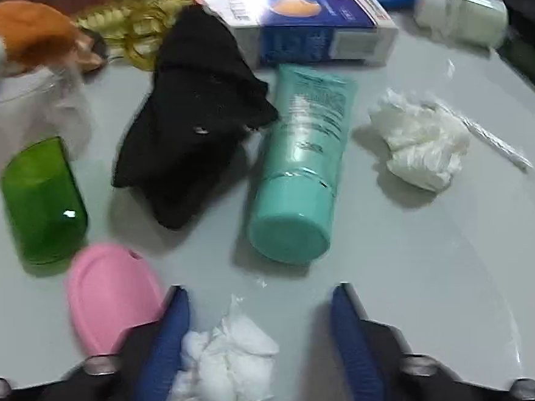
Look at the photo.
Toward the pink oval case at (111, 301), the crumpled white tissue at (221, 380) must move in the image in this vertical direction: up.
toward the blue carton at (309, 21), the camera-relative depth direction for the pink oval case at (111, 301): farther
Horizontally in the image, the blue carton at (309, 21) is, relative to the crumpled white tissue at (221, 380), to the right.
